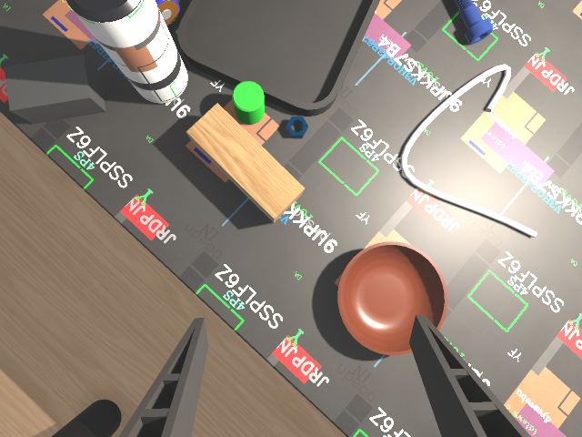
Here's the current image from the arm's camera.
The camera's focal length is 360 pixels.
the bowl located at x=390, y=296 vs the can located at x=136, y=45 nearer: can
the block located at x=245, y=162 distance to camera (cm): 32.7
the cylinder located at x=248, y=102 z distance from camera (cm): 33.3
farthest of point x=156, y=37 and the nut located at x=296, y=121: nut located at x=296, y=121
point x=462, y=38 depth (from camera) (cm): 39.1
